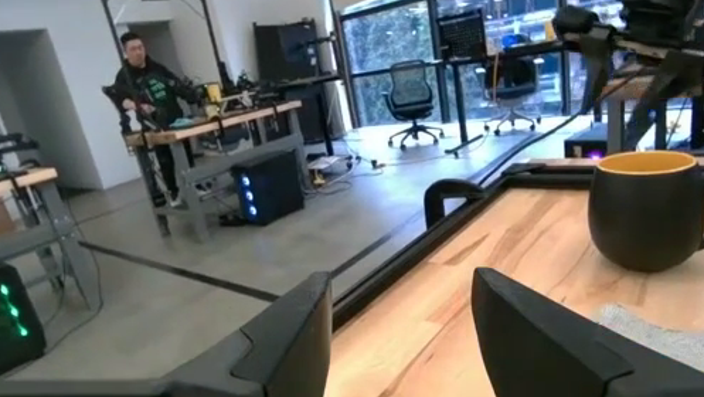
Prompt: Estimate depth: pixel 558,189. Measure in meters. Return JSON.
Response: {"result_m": 0.73}

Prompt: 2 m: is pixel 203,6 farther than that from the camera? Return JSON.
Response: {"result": true}

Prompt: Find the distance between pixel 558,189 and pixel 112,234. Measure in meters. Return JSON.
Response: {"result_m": 3.53}

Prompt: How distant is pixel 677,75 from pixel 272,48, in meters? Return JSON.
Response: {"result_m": 3.75}

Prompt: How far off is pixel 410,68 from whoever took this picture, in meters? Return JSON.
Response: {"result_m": 4.40}

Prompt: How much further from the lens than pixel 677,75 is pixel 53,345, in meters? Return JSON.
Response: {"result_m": 1.64}

